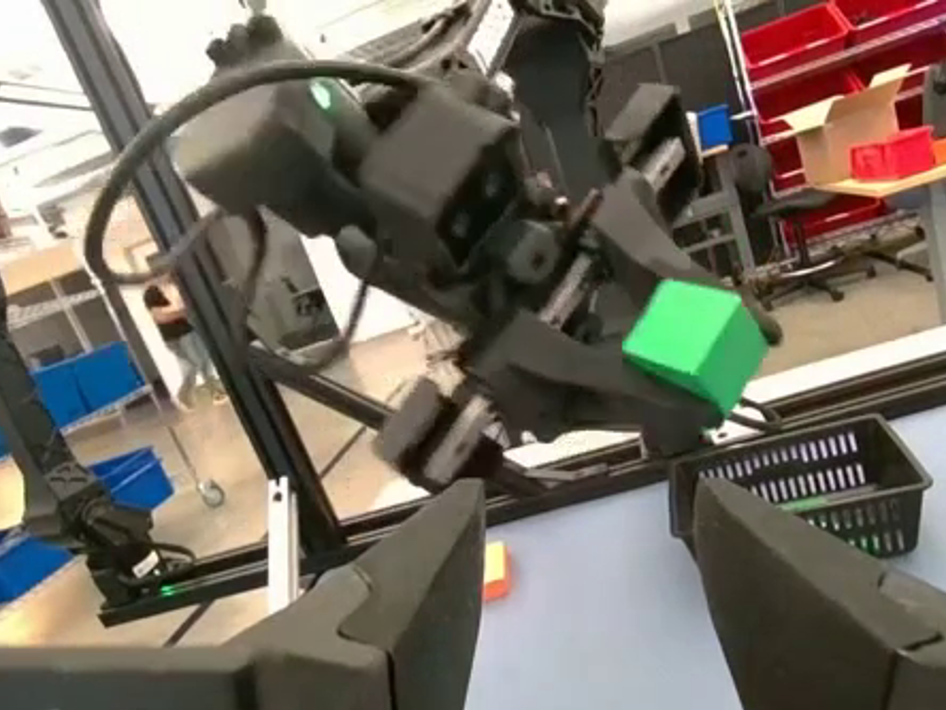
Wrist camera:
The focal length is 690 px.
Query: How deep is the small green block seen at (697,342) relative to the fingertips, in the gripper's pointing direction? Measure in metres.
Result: 0.103 metres
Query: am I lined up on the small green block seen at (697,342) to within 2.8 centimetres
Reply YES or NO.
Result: NO
